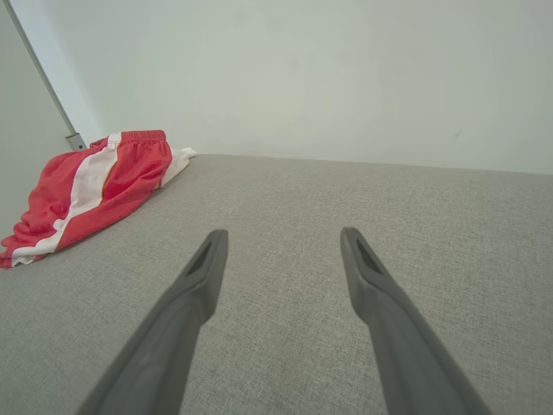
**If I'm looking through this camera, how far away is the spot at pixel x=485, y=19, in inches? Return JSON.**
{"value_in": 15}

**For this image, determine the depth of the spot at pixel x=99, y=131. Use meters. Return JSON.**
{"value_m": 1.07}

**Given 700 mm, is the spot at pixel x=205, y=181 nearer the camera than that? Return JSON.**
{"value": true}

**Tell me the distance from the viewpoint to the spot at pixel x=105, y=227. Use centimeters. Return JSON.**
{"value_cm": 38}

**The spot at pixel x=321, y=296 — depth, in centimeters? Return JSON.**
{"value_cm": 20}

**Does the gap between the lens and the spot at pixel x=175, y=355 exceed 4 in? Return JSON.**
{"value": false}

